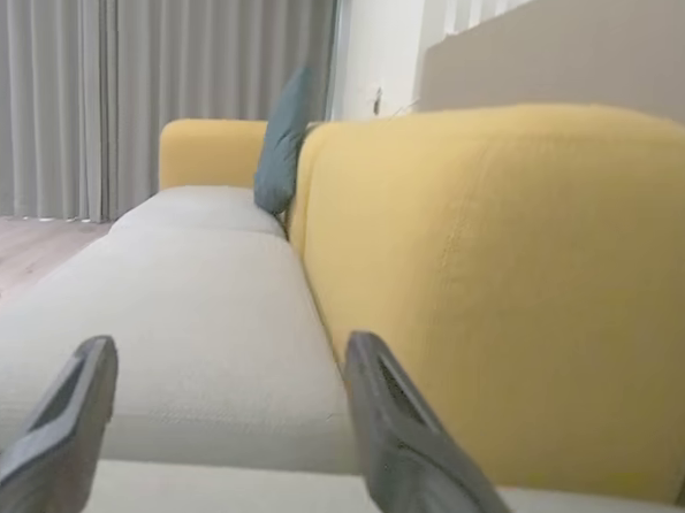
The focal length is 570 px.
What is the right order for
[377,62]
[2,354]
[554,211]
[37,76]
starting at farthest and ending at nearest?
[37,76] > [377,62] > [2,354] > [554,211]

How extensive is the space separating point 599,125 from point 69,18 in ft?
11.96

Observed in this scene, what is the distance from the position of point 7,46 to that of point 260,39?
62.67 inches

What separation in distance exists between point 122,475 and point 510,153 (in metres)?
0.43

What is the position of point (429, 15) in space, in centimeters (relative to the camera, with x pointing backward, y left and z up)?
(-179.3, -24.2, 69.7)

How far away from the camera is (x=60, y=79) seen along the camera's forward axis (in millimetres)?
3415

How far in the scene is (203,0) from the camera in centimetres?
348.8

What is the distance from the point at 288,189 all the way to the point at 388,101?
570 mm

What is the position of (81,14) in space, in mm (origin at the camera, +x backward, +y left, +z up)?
(-3373, 1594, 1505)

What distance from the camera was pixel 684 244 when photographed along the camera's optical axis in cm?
56.1

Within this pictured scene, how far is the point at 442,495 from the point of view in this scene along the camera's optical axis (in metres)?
0.07

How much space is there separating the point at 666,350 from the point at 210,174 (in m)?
2.47

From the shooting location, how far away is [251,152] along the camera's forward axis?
2.79 meters

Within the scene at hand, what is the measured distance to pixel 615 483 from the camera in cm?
61.1

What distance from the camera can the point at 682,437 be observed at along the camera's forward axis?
0.61m

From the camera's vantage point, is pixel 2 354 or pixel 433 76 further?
pixel 433 76

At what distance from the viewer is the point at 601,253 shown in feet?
1.81

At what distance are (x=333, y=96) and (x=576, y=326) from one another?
326.4 cm

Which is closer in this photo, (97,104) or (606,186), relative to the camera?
(606,186)

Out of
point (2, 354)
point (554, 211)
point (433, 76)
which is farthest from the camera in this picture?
point (433, 76)

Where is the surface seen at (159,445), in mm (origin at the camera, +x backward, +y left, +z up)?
(-589, 199, -209)

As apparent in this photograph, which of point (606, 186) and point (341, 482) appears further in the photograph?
point (606, 186)

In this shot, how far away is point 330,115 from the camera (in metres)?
3.66
